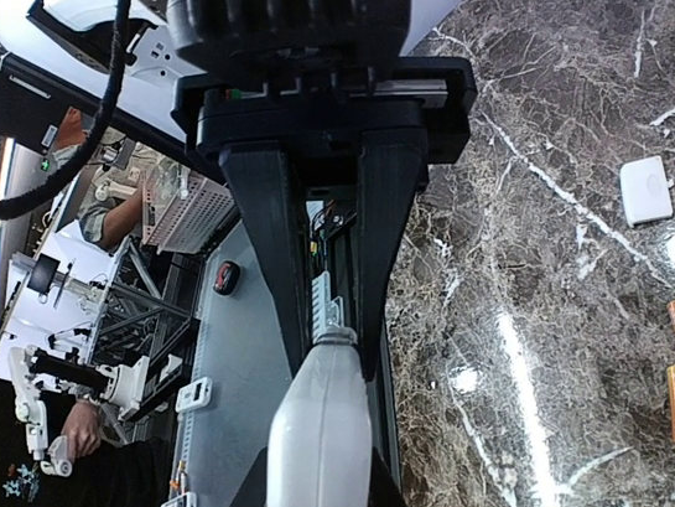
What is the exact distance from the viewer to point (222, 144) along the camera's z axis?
0.122 metres

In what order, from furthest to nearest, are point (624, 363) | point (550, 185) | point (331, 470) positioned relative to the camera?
point (550, 185)
point (624, 363)
point (331, 470)

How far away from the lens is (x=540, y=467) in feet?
0.748

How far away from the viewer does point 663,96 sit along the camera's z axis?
0.247 metres

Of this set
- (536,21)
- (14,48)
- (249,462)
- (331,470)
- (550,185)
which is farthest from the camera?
(14,48)

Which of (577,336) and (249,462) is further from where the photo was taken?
(249,462)

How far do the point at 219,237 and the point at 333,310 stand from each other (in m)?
0.593

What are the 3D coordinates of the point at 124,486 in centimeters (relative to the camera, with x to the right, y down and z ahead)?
(-48.2, 53.8, 78.9)

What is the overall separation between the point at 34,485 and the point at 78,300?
8.719ft

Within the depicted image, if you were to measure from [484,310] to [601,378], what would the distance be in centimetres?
11.6

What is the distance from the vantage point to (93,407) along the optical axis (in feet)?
2.612

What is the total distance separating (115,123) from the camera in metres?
0.701

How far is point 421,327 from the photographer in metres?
0.372

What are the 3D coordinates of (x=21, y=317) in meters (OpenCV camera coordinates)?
(-2.545, 0.532, 2.748)

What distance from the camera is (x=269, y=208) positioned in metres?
0.123

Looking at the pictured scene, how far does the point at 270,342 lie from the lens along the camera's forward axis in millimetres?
574

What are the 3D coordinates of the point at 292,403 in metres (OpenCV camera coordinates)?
(-0.008, 0.027, 0.072)

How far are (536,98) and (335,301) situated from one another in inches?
12.28

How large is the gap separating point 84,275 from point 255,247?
3607 millimetres

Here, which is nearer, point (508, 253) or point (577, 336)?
point (577, 336)

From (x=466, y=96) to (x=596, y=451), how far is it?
8.59 inches

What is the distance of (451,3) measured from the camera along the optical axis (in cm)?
57.4

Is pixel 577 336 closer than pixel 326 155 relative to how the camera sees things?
No
